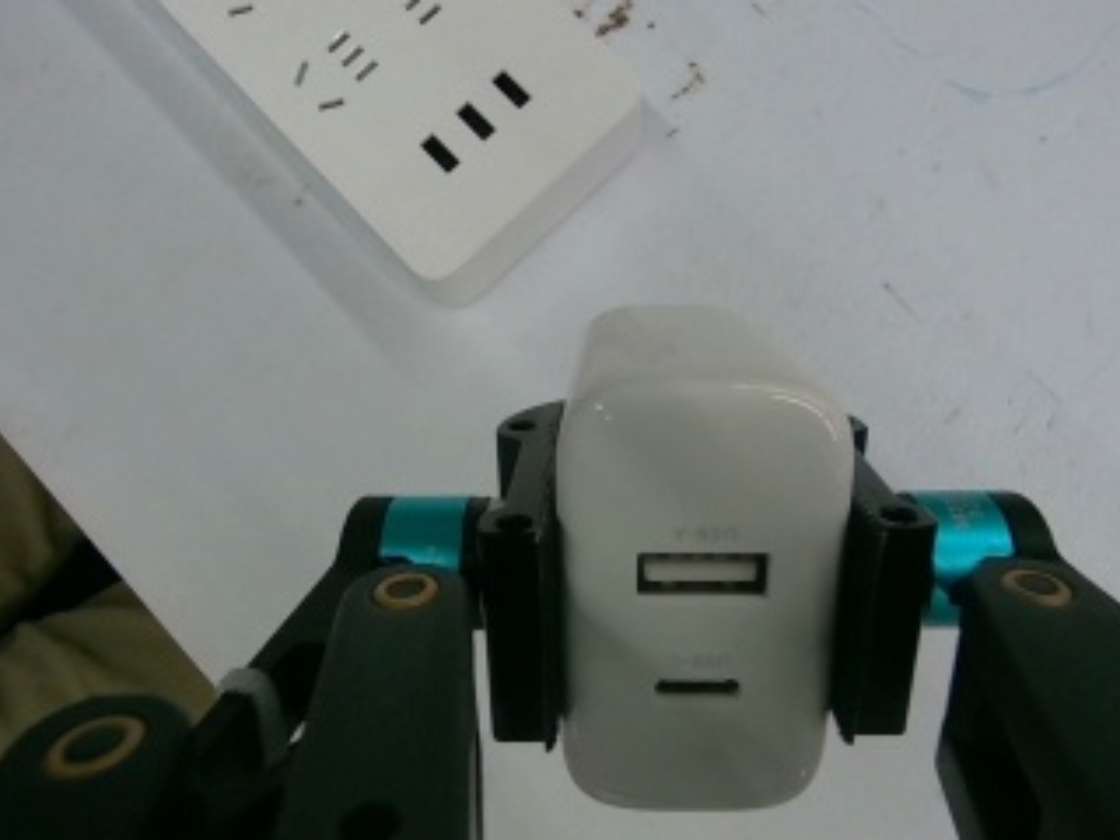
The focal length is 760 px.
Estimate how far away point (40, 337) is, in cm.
24.8
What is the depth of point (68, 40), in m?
0.256
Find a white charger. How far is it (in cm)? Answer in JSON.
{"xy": [705, 442], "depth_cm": 7.5}
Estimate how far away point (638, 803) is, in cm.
8.8
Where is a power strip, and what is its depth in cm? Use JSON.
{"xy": [453, 106], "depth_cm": 21.7}
